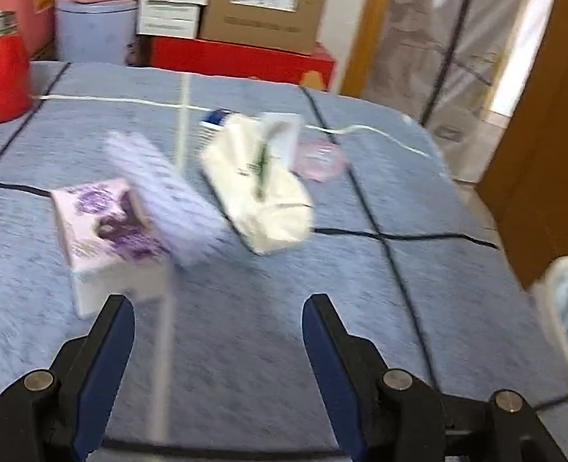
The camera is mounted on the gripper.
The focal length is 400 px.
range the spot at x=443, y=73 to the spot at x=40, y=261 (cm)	143.6
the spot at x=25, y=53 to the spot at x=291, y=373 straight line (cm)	36.5
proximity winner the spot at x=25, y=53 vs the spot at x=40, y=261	spot at x=40, y=261
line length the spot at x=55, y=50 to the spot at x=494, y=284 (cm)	90.3
